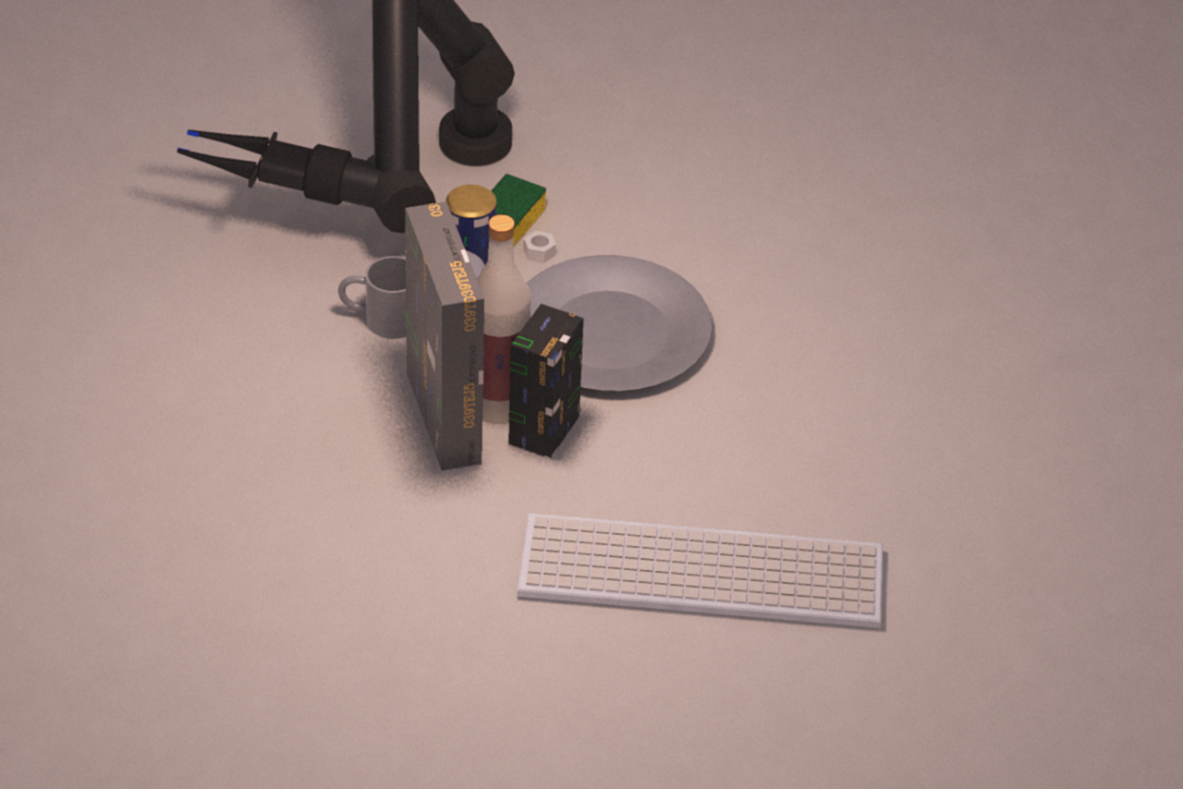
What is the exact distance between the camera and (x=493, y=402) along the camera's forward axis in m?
3.92

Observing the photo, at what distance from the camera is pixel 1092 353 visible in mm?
4077

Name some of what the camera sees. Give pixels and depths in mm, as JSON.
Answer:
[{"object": "box", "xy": [545, 381], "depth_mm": 3813}, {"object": "mug", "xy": [382, 297], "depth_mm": 4003}]

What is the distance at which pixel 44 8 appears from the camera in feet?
14.89

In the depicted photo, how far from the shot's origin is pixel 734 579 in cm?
373.8

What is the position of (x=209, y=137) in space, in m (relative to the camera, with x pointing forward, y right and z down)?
(4.137, -0.507, -0.341)

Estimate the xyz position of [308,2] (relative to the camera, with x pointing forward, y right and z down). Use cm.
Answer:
(457.2, -41.5, -57.5)

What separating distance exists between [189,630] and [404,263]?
2.062 ft

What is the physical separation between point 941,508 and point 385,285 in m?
0.79

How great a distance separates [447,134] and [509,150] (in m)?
0.09

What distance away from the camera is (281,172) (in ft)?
13.39

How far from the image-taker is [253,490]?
3842 millimetres

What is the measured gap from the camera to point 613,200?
4.27 meters

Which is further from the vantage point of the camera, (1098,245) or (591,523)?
(1098,245)

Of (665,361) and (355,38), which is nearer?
(665,361)

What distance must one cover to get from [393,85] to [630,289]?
0.41 metres

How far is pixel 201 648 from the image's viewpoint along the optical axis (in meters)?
3.65
